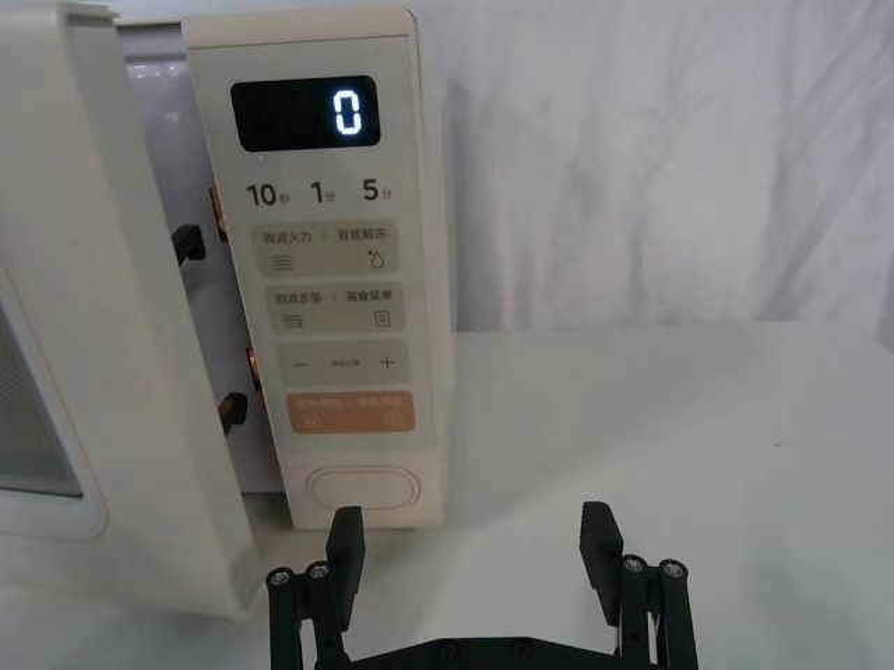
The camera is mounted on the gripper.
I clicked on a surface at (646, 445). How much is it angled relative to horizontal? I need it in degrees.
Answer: 0°
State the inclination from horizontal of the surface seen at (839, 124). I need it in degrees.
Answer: 89°
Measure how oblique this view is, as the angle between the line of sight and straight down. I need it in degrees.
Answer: 64°
